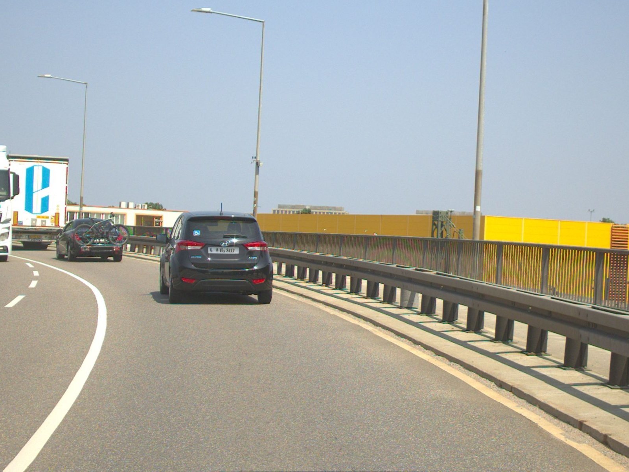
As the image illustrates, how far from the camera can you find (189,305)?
2165cm

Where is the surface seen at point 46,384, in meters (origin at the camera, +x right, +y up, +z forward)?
(-2.34, -1.28, 11.76)

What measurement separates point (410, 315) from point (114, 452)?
1052 centimetres

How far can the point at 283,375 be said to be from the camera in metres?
12.6

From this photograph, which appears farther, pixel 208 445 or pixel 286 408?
pixel 286 408

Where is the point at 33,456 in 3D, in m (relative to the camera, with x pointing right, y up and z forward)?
(-1.74, -1.36, 8.34)

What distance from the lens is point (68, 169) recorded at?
56189mm

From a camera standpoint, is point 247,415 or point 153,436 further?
point 247,415

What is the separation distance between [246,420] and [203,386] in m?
2.00

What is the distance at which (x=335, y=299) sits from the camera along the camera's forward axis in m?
23.0

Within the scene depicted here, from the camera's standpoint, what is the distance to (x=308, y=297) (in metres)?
23.9

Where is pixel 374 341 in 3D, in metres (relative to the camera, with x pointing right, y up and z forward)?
(0.71, -1.24, 15.98)

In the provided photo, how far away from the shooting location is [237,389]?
11451 millimetres

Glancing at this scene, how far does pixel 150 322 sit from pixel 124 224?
2490 cm

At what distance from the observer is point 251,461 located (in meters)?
8.27

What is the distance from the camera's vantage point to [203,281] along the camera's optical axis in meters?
22.1

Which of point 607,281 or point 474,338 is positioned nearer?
point 474,338

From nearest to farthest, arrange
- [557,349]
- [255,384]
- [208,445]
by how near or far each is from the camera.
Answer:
[208,445] → [255,384] → [557,349]

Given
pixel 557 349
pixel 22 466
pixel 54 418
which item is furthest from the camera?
pixel 557 349

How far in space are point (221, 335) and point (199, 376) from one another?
13.0 ft

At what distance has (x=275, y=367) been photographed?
1333cm

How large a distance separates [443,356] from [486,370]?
157cm

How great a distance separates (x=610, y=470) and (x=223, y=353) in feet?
22.9
